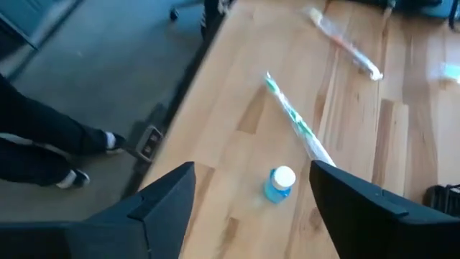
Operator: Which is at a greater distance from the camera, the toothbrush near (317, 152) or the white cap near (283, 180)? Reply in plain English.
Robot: The toothbrush is further.
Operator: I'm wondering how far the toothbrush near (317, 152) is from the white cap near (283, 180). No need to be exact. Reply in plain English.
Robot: The distance is about 5in.
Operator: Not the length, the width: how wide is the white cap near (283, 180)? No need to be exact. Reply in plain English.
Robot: About 1in, judging by the image.
